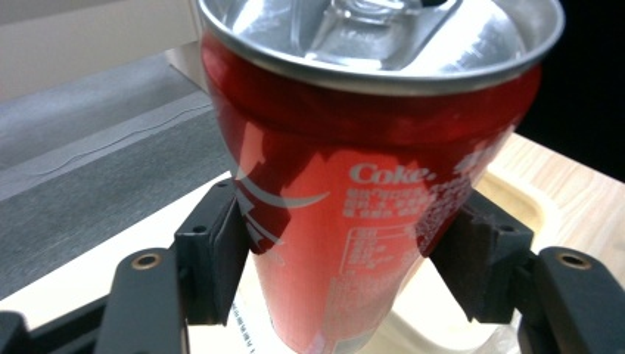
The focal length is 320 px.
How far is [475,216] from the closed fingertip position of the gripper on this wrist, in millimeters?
48

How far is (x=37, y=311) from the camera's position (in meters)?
0.323

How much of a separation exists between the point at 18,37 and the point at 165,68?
0.885 m

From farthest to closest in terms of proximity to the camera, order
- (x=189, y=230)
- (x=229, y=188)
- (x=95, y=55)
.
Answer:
(x=95, y=55) > (x=229, y=188) > (x=189, y=230)

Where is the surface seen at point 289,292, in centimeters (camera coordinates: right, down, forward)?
(-0.6, 2.9, 8.1)

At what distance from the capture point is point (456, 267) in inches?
3.29

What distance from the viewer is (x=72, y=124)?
5.220 ft

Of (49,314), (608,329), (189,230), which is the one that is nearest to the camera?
(608,329)

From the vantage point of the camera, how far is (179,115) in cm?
164.2

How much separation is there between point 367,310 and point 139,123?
1780mm

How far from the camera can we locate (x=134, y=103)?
171.1 centimetres

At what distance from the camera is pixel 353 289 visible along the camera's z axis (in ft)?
0.237

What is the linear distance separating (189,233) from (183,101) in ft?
6.049

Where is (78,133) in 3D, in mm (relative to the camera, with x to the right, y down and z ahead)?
(-1136, -213, 1543)

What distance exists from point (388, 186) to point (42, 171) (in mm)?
1763

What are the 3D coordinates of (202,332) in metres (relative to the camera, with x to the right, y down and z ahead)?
(-0.107, 0.151, 0.310)

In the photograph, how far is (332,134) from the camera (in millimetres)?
42

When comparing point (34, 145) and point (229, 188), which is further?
point (34, 145)

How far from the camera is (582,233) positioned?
395mm

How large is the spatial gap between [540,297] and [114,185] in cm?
152.1

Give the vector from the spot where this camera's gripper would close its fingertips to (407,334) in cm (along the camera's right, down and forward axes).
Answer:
(4.4, 8.0, 6.5)

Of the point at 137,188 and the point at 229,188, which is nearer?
the point at 229,188

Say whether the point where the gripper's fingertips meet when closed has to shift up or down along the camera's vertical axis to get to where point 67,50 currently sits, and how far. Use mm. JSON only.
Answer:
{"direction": "up", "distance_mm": 494}

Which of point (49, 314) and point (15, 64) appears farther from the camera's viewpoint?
point (15, 64)

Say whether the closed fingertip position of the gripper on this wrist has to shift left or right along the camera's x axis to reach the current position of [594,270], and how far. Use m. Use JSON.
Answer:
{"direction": "right", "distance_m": 0.043}

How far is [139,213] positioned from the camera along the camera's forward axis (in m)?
1.211
